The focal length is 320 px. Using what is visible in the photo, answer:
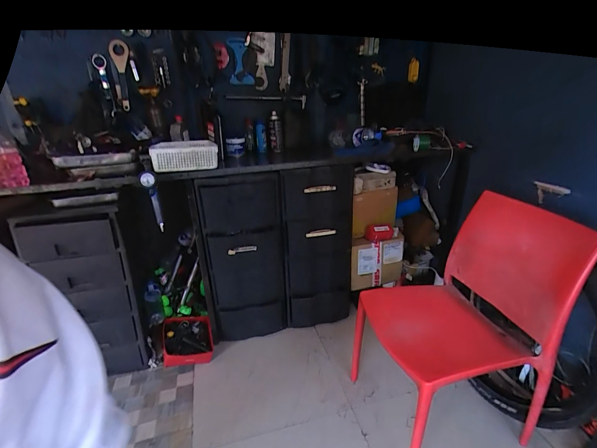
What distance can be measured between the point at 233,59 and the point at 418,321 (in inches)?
52.77

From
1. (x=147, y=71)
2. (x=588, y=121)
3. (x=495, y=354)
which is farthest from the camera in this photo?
(x=147, y=71)

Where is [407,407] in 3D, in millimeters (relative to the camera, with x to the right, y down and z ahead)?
(412, 693, 1219)

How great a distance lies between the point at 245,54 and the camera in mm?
1500

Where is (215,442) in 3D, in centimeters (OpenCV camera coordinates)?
(-29.3, 77.5, 114.3)

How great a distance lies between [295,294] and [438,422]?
2.442 ft

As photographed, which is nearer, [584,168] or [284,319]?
[584,168]

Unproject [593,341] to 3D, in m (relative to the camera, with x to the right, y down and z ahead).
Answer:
(0.977, 0.388, 1.067)

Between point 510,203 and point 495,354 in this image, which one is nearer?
point 495,354

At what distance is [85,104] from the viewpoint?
4.218 feet

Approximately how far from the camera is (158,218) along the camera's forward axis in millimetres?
1156

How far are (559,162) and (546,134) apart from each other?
12.9 centimetres

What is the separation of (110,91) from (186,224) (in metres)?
0.664

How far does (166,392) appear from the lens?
1.337 meters

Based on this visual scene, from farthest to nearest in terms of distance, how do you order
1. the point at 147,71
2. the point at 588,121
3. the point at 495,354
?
the point at 147,71, the point at 588,121, the point at 495,354

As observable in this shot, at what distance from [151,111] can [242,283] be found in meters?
0.829

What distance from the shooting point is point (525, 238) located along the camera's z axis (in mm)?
998

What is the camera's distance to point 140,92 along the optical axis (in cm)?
134.2

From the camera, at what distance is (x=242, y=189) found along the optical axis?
1.287m

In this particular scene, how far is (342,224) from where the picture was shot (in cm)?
140.6

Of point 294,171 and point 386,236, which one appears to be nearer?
point 294,171

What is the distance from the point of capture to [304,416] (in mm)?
1214

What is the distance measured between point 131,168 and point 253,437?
3.542ft
